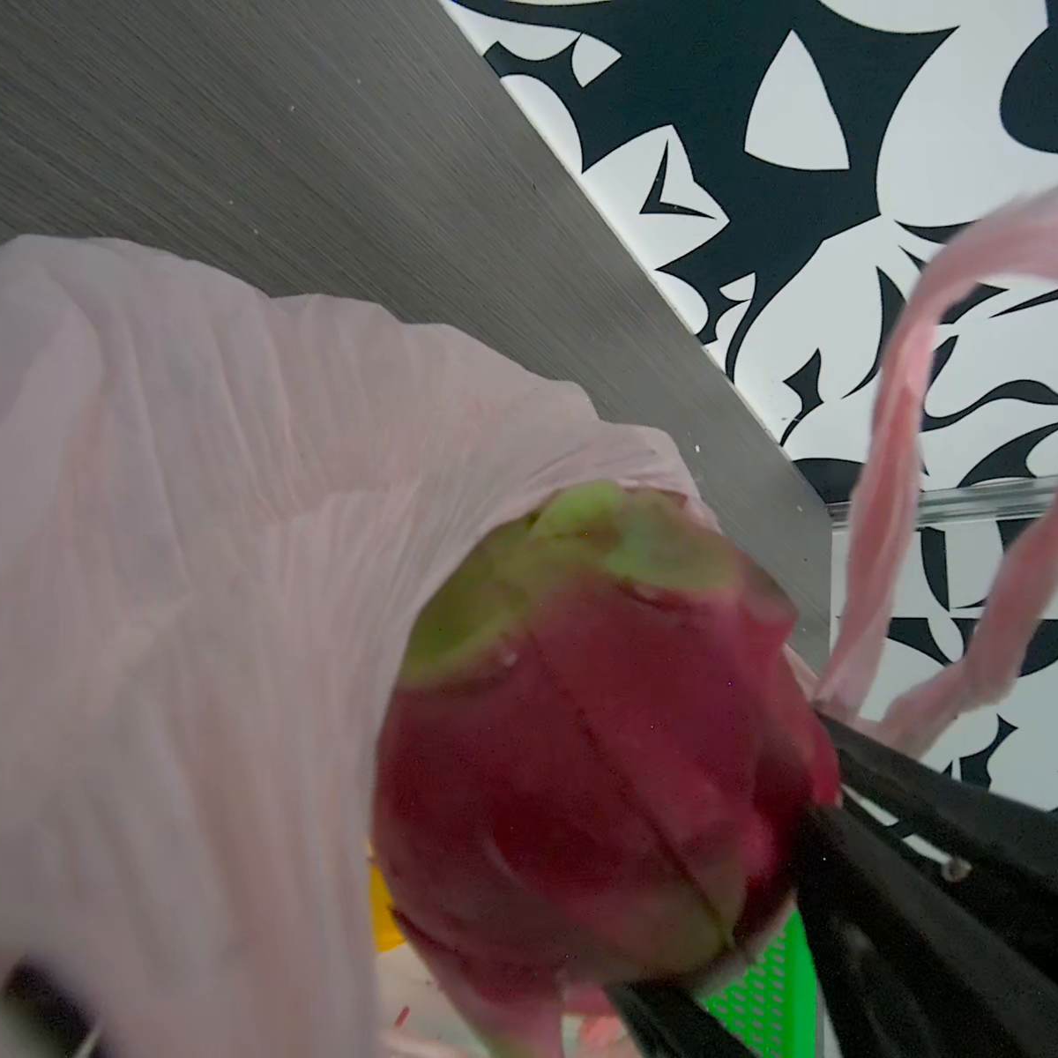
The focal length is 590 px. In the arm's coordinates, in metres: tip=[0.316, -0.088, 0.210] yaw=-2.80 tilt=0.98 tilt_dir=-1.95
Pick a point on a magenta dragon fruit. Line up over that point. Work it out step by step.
Magenta dragon fruit: at (588, 778)
Going straight down, the gripper lands at: (498, 847)
Error right in the picture ≈ -0.003 m
Error up in the picture ≈ 0.013 m
Picture right, in the arm's axes = (cos(yaw), sin(yaw)) = (cos(-2.80), sin(-2.80)) = (-0.942, -0.335)
Picture up, in the arm's axes = (-sin(yaw), cos(yaw)) = (0.335, -0.942)
Move = error right · picture right + error up · picture up = -0.003 · (-0.942, -0.335) + 0.013 · (0.335, -0.942) = (0.007, -0.011) m
New position = tip + move = (0.316, -0.088) + (0.007, -0.011) = (0.323, -0.099) m
Distance to move = √(0.007² + (-0.011)²) = 0.013 m
Already lined up (within 0.02 m)? 0.013 < 0.02, so yes
